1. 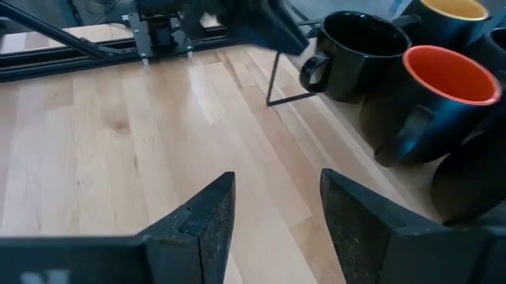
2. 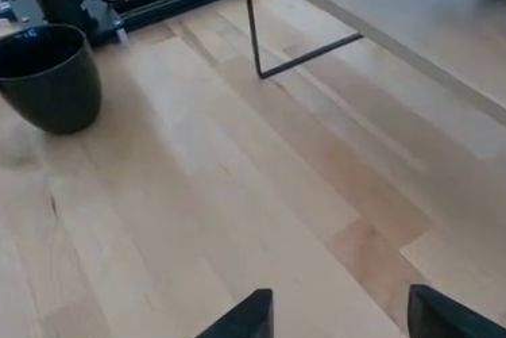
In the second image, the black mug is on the left.
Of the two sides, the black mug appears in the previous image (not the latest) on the right.
